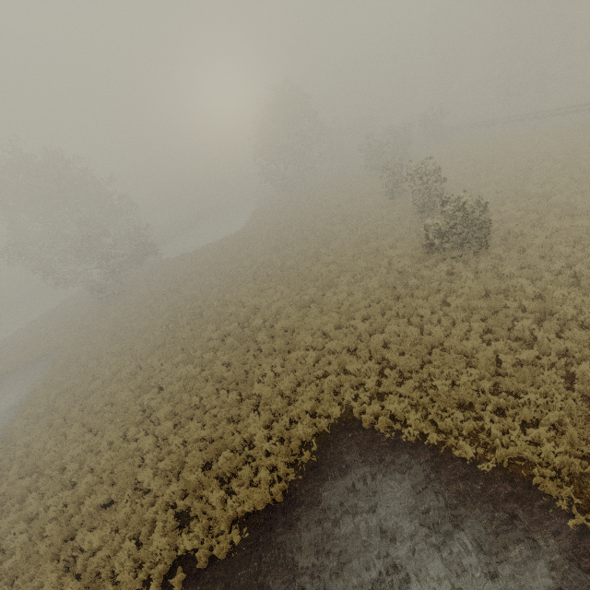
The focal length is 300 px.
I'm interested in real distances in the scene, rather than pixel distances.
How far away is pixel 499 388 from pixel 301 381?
267 inches

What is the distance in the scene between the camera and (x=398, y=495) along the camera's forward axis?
7684 mm

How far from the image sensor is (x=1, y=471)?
1528 cm

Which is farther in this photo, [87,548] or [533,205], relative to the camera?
[533,205]

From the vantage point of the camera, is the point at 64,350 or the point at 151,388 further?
the point at 64,350

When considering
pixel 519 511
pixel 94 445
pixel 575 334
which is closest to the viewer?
pixel 519 511

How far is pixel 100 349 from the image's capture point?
2406cm

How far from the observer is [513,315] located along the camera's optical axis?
10.8m

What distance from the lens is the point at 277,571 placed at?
7.34 metres

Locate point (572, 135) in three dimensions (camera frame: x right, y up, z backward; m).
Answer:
(21.00, 12.12, -22.36)

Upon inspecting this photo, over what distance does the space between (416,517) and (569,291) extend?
9475 millimetres

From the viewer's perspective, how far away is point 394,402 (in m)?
9.67

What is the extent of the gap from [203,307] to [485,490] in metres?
19.6

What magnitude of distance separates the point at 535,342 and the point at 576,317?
5.15 feet

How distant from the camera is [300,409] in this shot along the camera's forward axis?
35.6 ft

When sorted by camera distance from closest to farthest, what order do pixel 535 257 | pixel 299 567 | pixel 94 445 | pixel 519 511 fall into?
pixel 519 511
pixel 299 567
pixel 535 257
pixel 94 445

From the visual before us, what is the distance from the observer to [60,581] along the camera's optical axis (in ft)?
29.2

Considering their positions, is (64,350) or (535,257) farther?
(64,350)

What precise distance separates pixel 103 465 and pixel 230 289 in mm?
14534

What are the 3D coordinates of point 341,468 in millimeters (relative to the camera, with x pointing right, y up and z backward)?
(1386, -5173, -8781)

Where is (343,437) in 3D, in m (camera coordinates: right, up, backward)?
(1.57, -4.62, -9.57)
